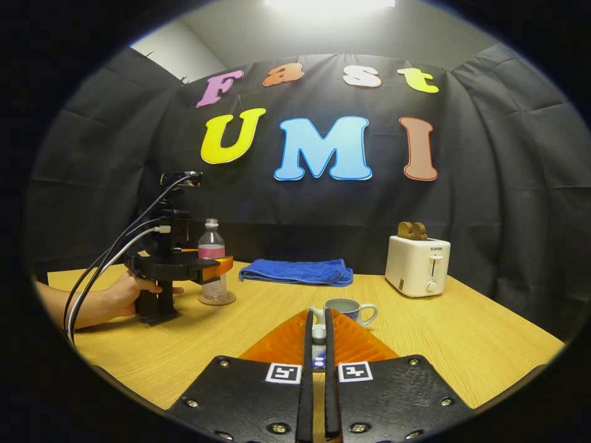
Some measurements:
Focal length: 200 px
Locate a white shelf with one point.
Not in view.
Where in the image do you see a blue cloth, and how far from the camera (in centimeters)?
(295, 270), 62 centimetres
Which of these is closer to the viewer: the white toaster or the point at (174, 161)?
white toaster
